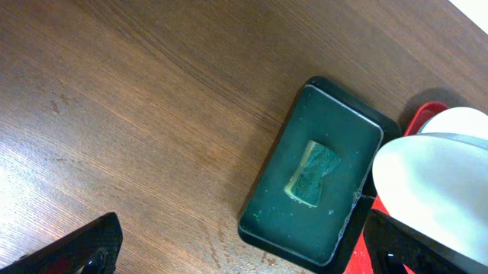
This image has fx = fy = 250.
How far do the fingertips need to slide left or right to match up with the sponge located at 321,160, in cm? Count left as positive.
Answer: -12.2
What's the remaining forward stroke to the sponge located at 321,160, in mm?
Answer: 268
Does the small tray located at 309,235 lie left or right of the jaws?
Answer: right
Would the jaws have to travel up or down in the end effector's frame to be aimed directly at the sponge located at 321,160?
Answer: down
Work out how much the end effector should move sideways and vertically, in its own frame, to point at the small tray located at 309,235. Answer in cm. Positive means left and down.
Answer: [-10.6, 25.0]
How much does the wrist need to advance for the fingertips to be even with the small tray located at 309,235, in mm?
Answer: 222
